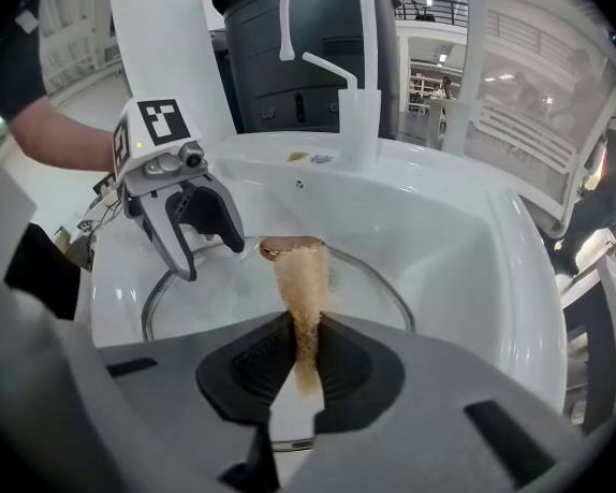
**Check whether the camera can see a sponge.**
yes

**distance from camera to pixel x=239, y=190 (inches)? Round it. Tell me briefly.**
Approximately 14 inches.

